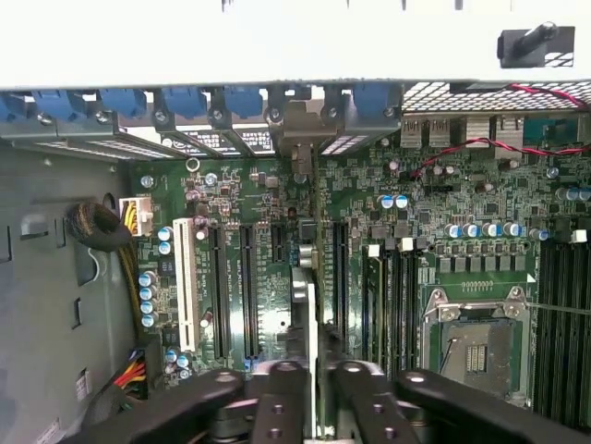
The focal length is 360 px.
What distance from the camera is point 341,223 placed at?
0.236 metres

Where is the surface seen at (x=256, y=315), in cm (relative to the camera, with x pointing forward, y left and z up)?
(24.7, 2.6, -6.1)

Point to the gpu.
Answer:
[314, 305]

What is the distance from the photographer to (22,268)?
0.487 ft

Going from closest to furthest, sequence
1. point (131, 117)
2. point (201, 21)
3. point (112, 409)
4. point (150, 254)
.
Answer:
point (201, 21)
point (131, 117)
point (112, 409)
point (150, 254)

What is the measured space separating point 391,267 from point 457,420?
15.8cm

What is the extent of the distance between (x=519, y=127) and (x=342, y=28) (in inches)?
6.78

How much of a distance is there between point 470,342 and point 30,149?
0.278 m

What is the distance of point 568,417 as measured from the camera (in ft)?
0.845

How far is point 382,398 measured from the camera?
0.090m

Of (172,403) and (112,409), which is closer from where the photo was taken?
(172,403)

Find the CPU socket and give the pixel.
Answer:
(476, 338)

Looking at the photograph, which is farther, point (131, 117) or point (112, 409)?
point (112, 409)

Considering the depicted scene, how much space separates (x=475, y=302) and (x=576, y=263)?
2.96 inches

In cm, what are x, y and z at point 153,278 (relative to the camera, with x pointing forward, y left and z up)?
(24.0, 9.3, -3.5)

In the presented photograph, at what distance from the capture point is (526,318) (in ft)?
0.826

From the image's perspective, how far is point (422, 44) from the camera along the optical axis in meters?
0.088

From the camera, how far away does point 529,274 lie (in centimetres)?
24.9

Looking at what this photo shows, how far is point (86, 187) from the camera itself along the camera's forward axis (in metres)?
0.196
